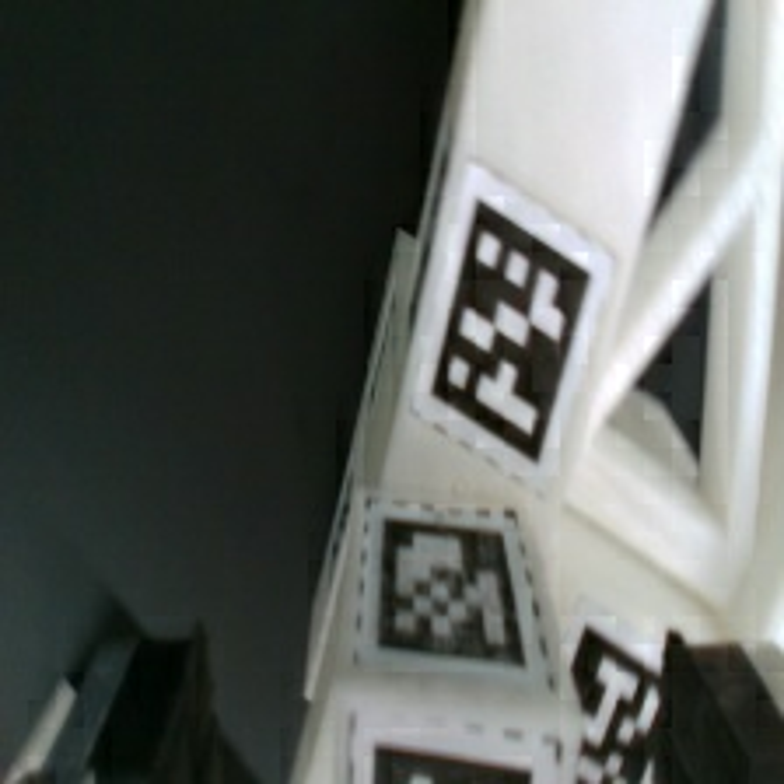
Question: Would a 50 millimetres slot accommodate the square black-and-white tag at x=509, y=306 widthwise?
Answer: Yes

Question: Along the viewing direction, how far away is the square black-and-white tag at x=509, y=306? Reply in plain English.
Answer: The square black-and-white tag at x=509, y=306 appears at a camera distance of 89 millimetres.

